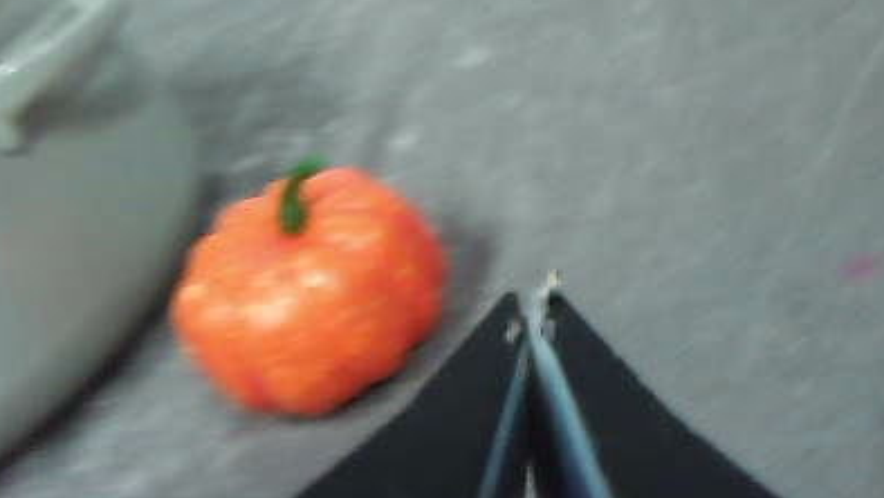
true width of the orange pumpkin at 306,294	3.2 inches.
